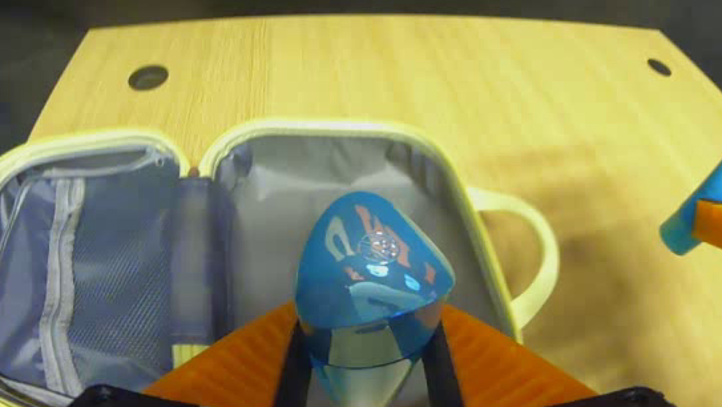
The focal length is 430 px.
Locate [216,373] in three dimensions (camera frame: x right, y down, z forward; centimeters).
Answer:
(-3.8, 5.3, 10.2)

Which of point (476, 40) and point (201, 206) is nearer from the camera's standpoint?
point (201, 206)

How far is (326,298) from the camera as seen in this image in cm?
9.9

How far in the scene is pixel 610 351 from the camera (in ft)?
1.065

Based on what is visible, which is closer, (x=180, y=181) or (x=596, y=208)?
(x=180, y=181)

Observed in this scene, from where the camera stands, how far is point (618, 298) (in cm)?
35.8

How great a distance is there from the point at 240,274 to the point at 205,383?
26.1cm

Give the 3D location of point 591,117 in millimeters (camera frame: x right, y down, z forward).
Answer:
(321, -122, 520)

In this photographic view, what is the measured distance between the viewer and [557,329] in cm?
34.1

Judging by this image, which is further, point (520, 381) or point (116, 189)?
point (116, 189)

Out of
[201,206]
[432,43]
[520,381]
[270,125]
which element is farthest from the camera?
[432,43]

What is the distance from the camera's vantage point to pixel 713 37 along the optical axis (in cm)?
68.6

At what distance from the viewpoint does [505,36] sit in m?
0.624

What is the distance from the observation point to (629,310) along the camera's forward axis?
1.148ft

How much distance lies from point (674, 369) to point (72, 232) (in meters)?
0.576

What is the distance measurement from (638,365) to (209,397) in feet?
1.276

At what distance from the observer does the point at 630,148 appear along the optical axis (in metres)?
0.492

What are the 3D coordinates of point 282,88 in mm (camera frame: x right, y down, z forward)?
(-101, -163, 515)

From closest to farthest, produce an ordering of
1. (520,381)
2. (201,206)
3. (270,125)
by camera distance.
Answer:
(520,381)
(201,206)
(270,125)

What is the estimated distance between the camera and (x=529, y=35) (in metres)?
0.635

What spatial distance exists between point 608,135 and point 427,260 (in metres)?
0.524

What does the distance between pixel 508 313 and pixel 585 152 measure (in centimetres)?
31.7

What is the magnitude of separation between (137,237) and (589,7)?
2.566 ft
